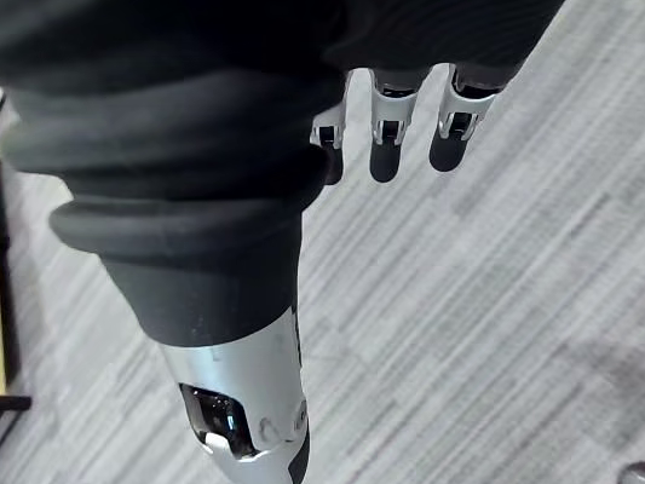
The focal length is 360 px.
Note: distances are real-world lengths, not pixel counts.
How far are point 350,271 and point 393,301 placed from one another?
128 millimetres

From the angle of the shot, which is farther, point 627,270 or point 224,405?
point 627,270

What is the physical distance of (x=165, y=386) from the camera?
1031 millimetres

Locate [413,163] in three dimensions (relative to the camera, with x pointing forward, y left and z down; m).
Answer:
(0.813, -0.201, -0.172)

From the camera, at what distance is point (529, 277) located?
603 mm

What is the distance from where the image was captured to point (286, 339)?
78 millimetres

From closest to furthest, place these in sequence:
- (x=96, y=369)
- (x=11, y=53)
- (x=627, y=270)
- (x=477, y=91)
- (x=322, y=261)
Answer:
1. (x=11, y=53)
2. (x=477, y=91)
3. (x=627, y=270)
4. (x=322, y=261)
5. (x=96, y=369)

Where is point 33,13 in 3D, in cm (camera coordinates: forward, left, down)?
(4.0, 3.1, -2.4)

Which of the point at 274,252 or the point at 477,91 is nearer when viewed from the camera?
the point at 274,252

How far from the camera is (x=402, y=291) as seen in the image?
2.368ft

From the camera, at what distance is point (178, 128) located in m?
0.048

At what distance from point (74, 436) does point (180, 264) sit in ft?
5.025

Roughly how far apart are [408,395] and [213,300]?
2.171 feet

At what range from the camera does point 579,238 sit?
0.580 meters

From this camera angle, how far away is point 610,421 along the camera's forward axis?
48.3 cm

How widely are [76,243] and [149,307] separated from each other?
0.053 feet

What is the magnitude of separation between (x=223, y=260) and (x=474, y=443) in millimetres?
649

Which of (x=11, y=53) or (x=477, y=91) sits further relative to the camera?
(x=477, y=91)

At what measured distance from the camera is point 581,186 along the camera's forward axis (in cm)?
60.4

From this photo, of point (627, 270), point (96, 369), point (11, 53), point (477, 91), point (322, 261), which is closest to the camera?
point (11, 53)

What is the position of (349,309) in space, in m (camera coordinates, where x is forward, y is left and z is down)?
(0.775, -0.057, 0.144)

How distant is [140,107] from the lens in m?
0.047

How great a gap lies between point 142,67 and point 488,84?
0.320 ft
